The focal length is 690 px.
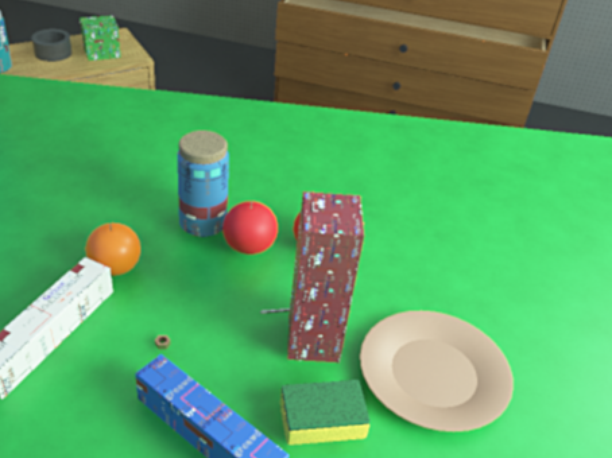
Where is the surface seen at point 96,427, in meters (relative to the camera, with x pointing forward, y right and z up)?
(0.743, -0.229, -0.217)

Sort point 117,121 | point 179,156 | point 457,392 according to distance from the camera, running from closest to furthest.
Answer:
point 457,392 → point 179,156 → point 117,121

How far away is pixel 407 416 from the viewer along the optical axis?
30.65 inches

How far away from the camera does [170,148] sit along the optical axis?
1.171 metres

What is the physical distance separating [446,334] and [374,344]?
100 mm

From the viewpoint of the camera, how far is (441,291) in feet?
3.159

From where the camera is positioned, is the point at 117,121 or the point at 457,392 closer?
the point at 457,392

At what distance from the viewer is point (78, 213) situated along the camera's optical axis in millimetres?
1018

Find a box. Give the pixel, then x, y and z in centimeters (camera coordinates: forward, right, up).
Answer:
(324, 275), at (75.3, 2.0, -5.1)

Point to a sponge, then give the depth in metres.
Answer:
(324, 411), 0.752 metres

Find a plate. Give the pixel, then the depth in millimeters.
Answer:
(437, 371), 848 millimeters

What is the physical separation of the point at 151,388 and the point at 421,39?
1.748 m

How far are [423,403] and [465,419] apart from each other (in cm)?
5.0

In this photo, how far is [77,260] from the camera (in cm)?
94.1

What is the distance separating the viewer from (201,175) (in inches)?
36.51

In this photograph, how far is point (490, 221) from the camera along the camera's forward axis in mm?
1097

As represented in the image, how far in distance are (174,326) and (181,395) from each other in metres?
0.150

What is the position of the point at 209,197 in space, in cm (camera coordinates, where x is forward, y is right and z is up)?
(95.3, -13.3, 4.4)

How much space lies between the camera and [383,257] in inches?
39.60
